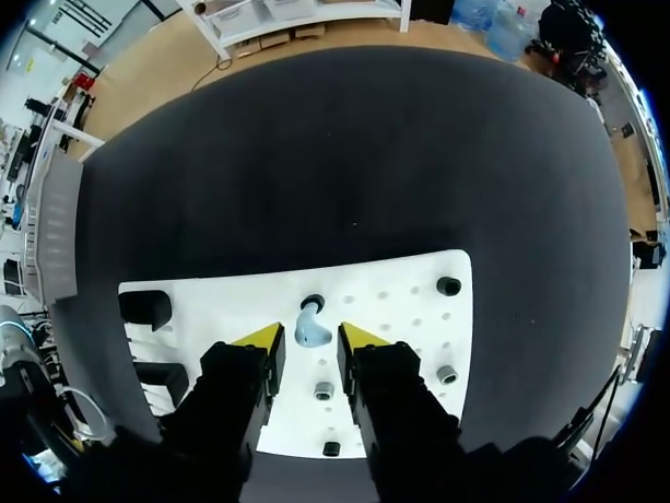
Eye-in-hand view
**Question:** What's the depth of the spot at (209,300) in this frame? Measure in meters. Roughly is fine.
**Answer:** The camera is 0.14 meters from the spot at (209,300).

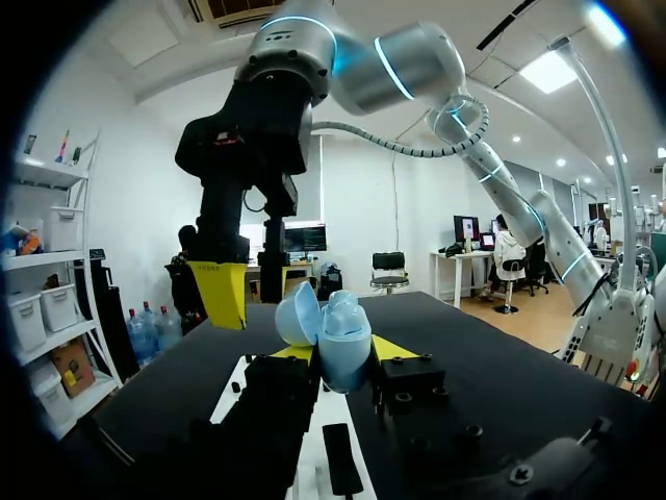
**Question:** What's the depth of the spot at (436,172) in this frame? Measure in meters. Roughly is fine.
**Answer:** The camera is 2.84 meters from the spot at (436,172).

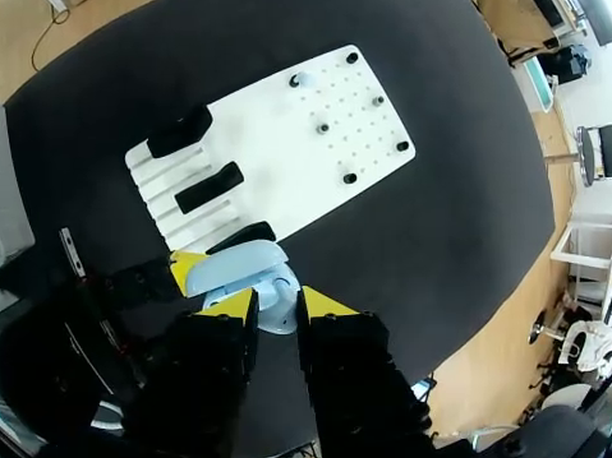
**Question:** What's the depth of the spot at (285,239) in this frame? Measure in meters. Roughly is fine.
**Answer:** The camera is 0.28 meters from the spot at (285,239).

